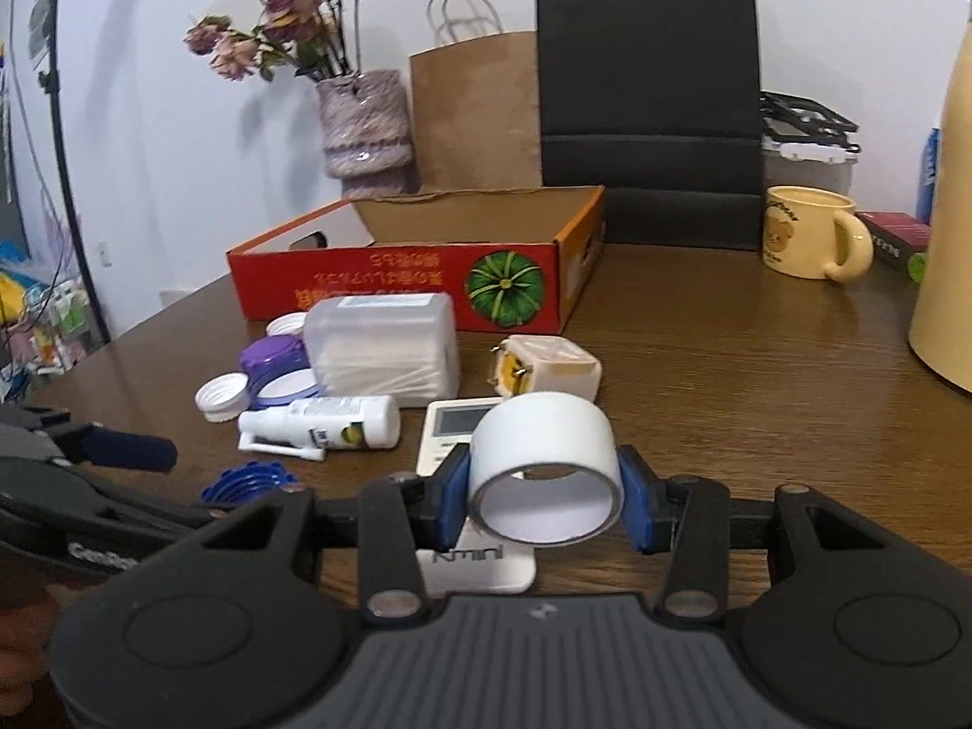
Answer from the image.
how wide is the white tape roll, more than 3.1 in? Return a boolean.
False

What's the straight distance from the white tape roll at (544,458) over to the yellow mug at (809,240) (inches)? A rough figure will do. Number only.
17

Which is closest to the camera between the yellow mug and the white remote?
white remote

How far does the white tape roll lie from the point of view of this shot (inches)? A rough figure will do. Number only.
5

